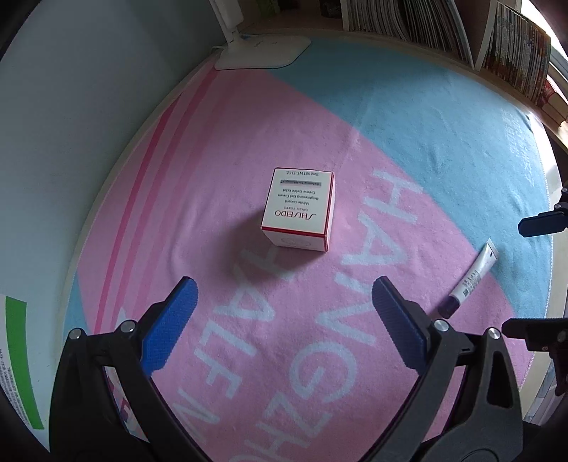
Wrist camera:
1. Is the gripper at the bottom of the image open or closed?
The gripper is open.
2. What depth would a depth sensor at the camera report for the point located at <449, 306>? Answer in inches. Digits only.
4.5
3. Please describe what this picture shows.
The picture shows a small Shiseido box standing on a pink and blue cloth with faded lettering, with black gripper fingers reaching in from the bottom edge and a small tube lying to the right.
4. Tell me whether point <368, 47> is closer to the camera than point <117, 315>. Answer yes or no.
no
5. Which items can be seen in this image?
A small white and red box, a small tube, a pink and blue cloth with lettering, a white stand base, a shelf of books or magazines, and black gripper parts are visible.
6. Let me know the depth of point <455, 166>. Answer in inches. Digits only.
6.2
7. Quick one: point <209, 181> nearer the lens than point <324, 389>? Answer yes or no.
no
